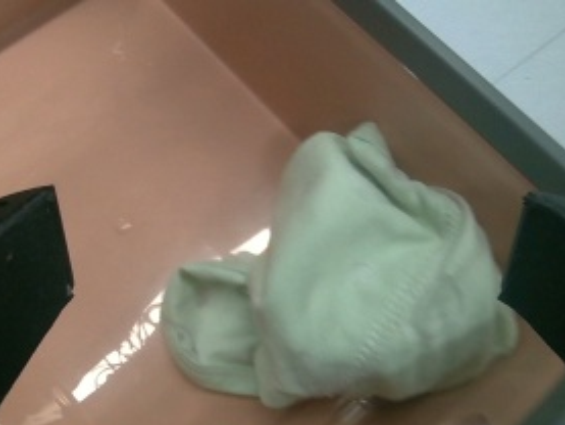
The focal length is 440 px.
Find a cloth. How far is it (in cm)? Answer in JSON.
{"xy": [366, 276], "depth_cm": 13.3}
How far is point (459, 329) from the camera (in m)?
0.12
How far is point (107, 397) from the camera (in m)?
0.17
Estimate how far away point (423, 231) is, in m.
0.14
